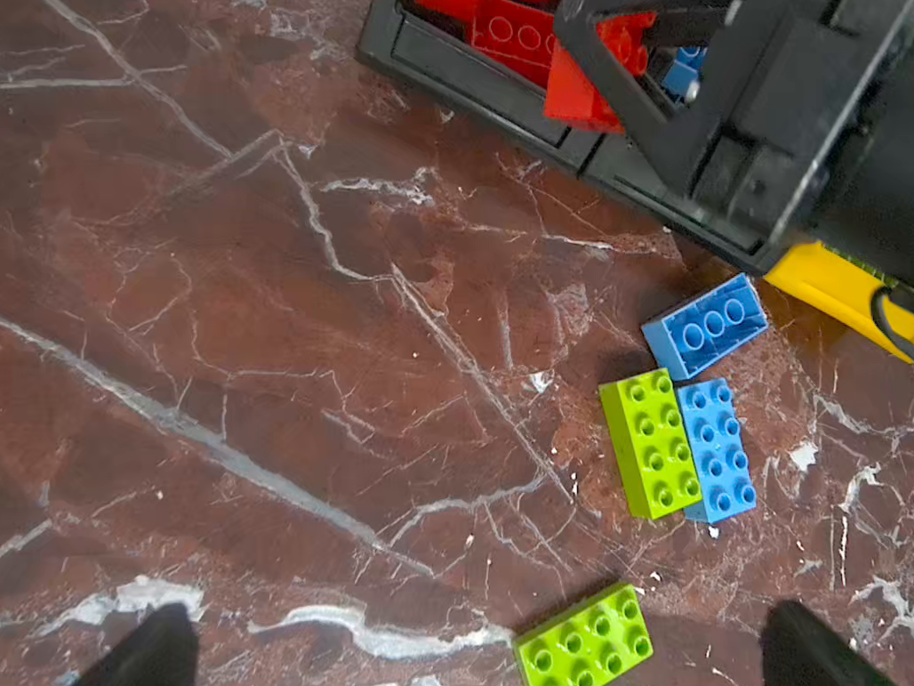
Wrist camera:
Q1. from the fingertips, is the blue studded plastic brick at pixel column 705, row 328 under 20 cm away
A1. no

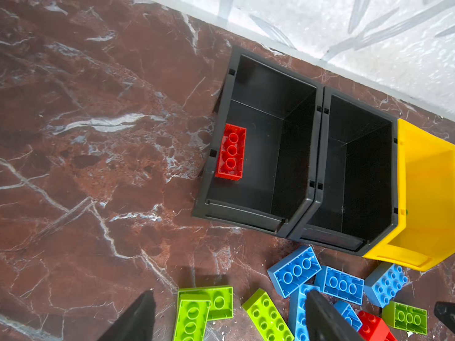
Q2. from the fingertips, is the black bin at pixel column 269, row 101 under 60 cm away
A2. yes

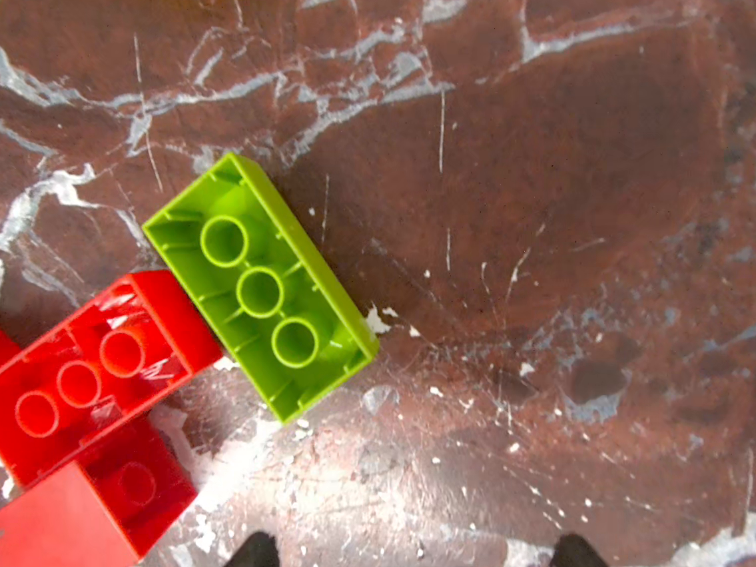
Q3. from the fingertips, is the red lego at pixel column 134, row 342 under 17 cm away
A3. yes

